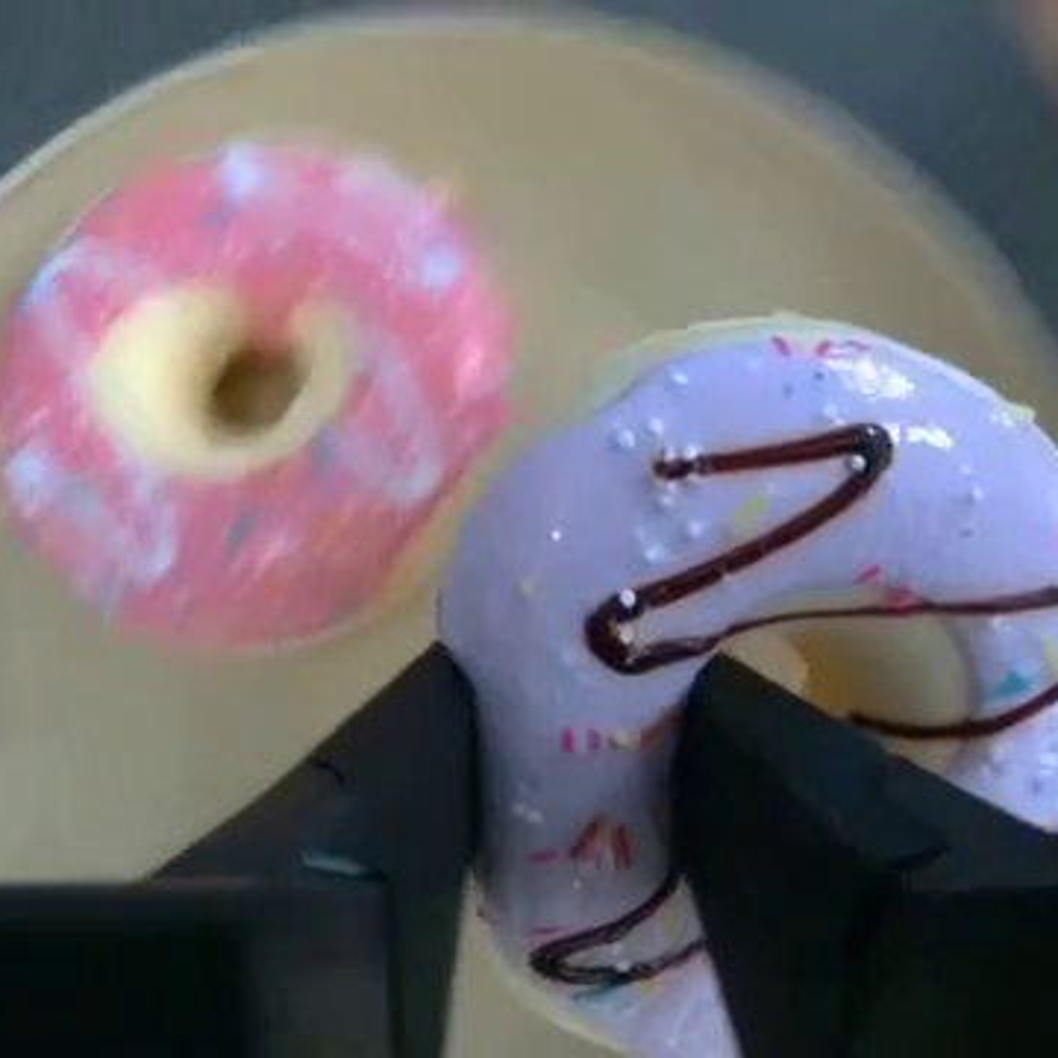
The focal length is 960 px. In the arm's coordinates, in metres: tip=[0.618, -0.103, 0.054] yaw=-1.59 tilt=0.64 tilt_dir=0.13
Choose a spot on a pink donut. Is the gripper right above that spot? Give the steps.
Pink donut: at (227, 542)
Spot straight below the gripper: (585, 686)
Offset right in the image: about -0.047 m
Offset up in the image: about 0.021 m
Image right, in the arm's axes = (cos(yaw), sin(yaw)) = (cos(-1.59), sin(-1.59)) = (-0.019, -1.000)
Image up, in the arm's axes = (-sin(yaw), cos(yaw)) = (1.000, -0.019)
Move = offset right * image right + offset up * image up = -0.047 * (-0.019, -1.000) + 0.021 * (1.000, -0.019) = (0.022, 0.047) m
Goal = tip + move = (0.618, -0.103) + (0.022, 0.047) = (0.640, -0.056) m
Distance to move = sqrt(0.022^2 + 0.047^2) = 0.052 m
Lined up (within 0.02 m)? 0.052 >= 0.02, so no
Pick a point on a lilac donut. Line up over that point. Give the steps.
Lilac donut: at (803, 468)
Spot straight below the gripper: (585, 686)
Offset right in the image: about 0.021 m
Offset up in the image: about 0.015 m
Image right, in the arm's axes = (cos(yaw), sin(yaw)) = (cos(-1.59), sin(-1.59)) = (-0.019, -1.000)
Image up, in the arm's axes = (-sin(yaw), cos(yaw)) = (1.000, -0.019)
Move = offset right * image right + offset up * image up = 0.021 * (-0.019, -1.000) + 0.015 * (1.000, -0.019) = (0.015, -0.021) m
Goal = tip + move = (0.618, -0.103) + (0.015, -0.021) = (0.633, -0.124) m
Distance to move = sqrt(0.015^2 + (-0.021)^2) = 0.026 m
Lined up to begin with (within 0.02 m)? 0.026 >= 0.02, so no
